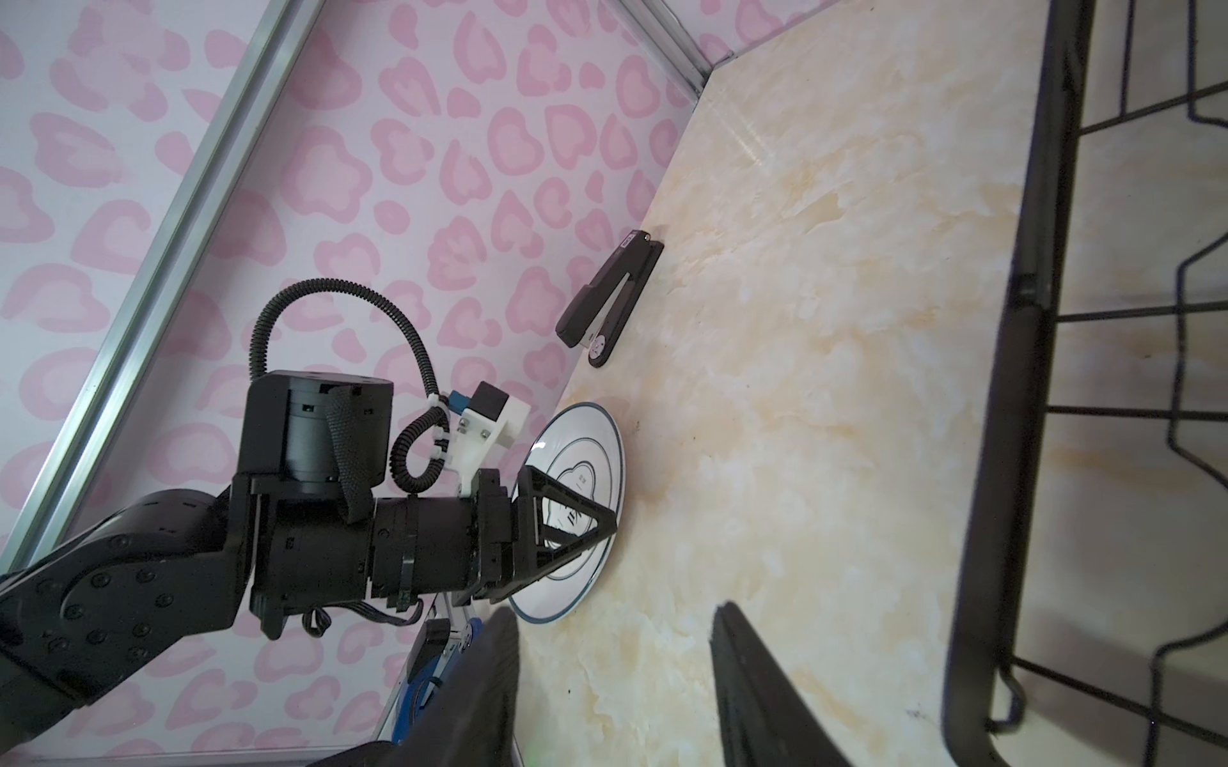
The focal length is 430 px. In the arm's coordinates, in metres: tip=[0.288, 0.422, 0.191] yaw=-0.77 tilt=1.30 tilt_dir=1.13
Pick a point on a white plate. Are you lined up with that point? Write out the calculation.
White plate: at (577, 449)
Where the gripper would land if lowered straight down: (924, 686)
Error right in the image ~ -0.239 m
Error up in the image ~ 0.217 m
Image right, in the arm's axes = (cos(yaw), sin(yaw)) = (cos(-0.77), sin(-0.77)) = (0.718, -0.696)
Image up, in the arm's axes = (-sin(yaw), cos(yaw)) = (0.696, 0.718)
Move = error right * image right + error up * image up = -0.239 * (0.718, -0.696) + 0.217 * (0.696, 0.718) = (-0.021, 0.322) m
Goal = tip + move = (0.288, 0.422) + (-0.021, 0.322) = (0.267, 0.744) m
Length of the move = sqrt((-0.021)**2 + 0.322**2) = 0.323 m
Lined up (within 0.02 m)? 0.323 >= 0.02, so no
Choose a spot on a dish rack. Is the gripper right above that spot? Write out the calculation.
Dish rack: at (982, 659)
Where the gripper would land if lowered straight down: (924, 686)
Error right in the image ~ 0.036 m
Error up in the image ~ 0.002 m
Image right, in the arm's axes = (cos(yaw), sin(yaw)) = (cos(-0.77), sin(-0.77)) = (0.718, -0.696)
Image up, in the arm's axes = (-sin(yaw), cos(yaw)) = (0.696, 0.718)
Move = error right * image right + error up * image up = 0.036 * (0.718, -0.696) + 0.002 * (0.696, 0.718) = (0.027, -0.024) m
Goal = tip + move = (0.288, 0.422) + (0.027, -0.024) = (0.315, 0.398) m
Length of the move = sqrt(0.027**2 + (-0.024)**2) = 0.036 m
Lined up (within 0.02 m)? 0.036 >= 0.02, so no
